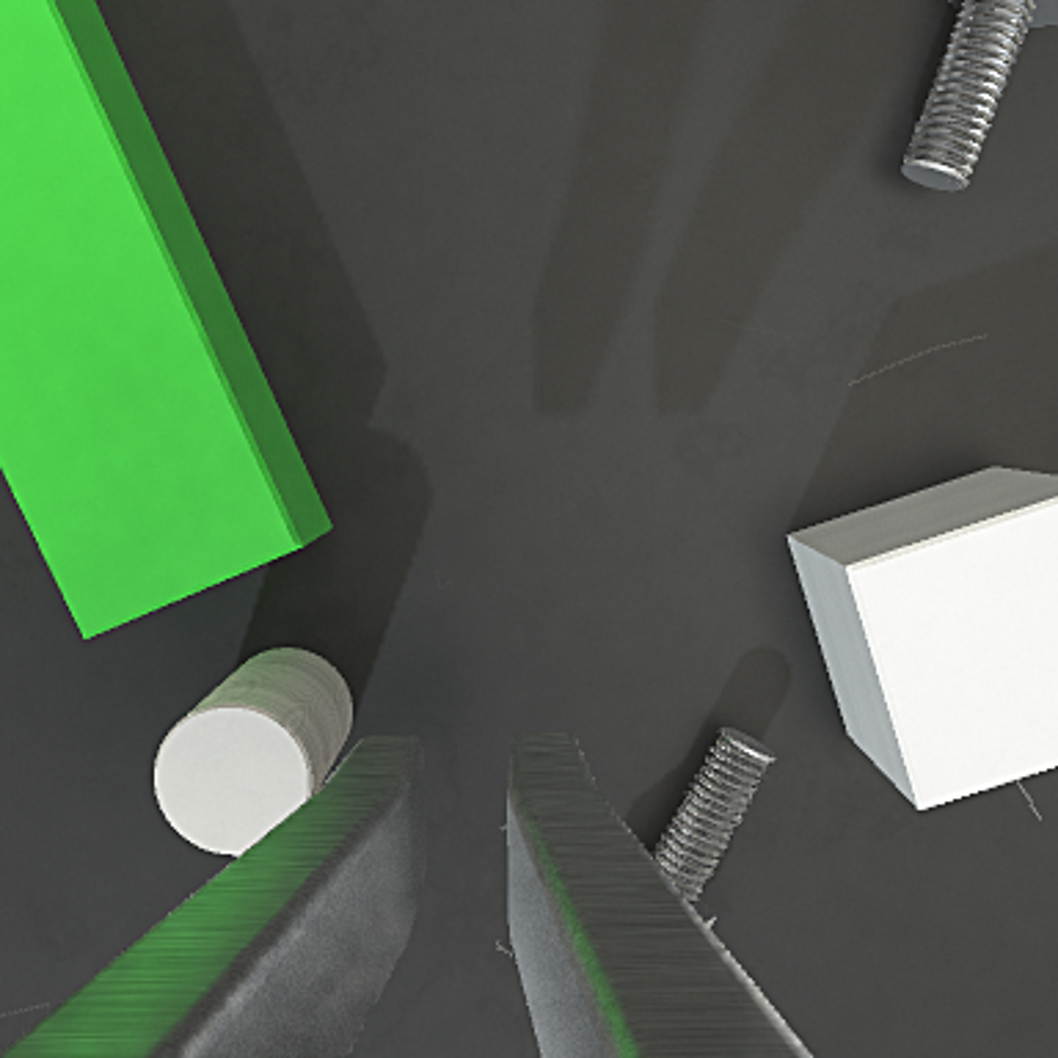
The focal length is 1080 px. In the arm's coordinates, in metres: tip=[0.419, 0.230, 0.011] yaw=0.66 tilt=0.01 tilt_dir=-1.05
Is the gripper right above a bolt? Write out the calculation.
Bolt: at (712, 814)
Where the gripper would land: (487, 693)
Error right in the picture ≈ 0.042 m
Error up in the picture ≈ -0.020 m
Picture right, in the arm's axes = (cos(yaw), sin(yaw)) = (cos(0.66), sin(0.66)) = (0.790, 0.613)
Picture up, in the arm's axes = (-sin(yaw), cos(yaw)) = (-0.613, 0.790)
Move = error right × picture right + error up × picture up = 0.042 × (0.790, 0.613) + (-0.020) × (-0.613, 0.790) = (0.045, 0.010) m
Goal = tip + move = (0.419, 0.230) + (0.045, 0.010) = (0.464, 0.240) m
Distance to move = √(0.045² + 0.010²) = 0.046 m
Lined up (within 0.02 m)? 0.046 ≥ 0.02, so no
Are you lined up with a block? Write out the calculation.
Block: at (979, 632)
Where the gripper would land: (487, 693)
Error right in the picture ≈ 0.080 m
Error up in the picture ≈ 0.019 m
Picture right, in the arm's axes = (cos(yaw), sin(yaw)) = (cos(0.66), sin(0.66)) = (0.790, 0.613)
Picture up, in the arm's axes = (-sin(yaw), cos(yaw)) = (-0.613, 0.790)
Move = error right × picture right + error up × picture up = 0.080 × (0.790, 0.613) + 0.019 × (-0.613, 0.790) = (0.052, 0.064) m
Goal = tip + move = (0.419, 0.230) + (0.052, 0.064) = (0.471, 0.294) m
Distance to move = √(0.052² + 0.064²) = 0.082 m
Lined up (within 0.02 m)? 0.082 ≥ 0.02, so no
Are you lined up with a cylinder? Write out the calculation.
Cylinder: at (254, 750)
Where the gripper would land: (487, 693)
Error right in the picture ≈ -0.035 m
Error up in the picture ≈ 0.003 m
Picture right, in the arm's axes = (cos(yaw), sin(yaw)) = (cos(0.66), sin(0.66)) = (0.790, 0.613)
Picture up, in the arm's axes = (-sin(yaw), cos(yaw)) = (-0.613, 0.790)
Move = error right × picture right + error up × picture up = -0.035 × (0.790, 0.613) + 0.003 × (-0.613, 0.790) = (-0.029, -0.019) m
Goal = tip + move = (0.419, 0.230) + (-0.029, -0.019) = (0.390, 0.211) m
Distance to move = √((-0.029)² + (-0.019)²) = 0.035 m
Lined up (within 0.02 m)? 0.035 ≥ 0.02, so no
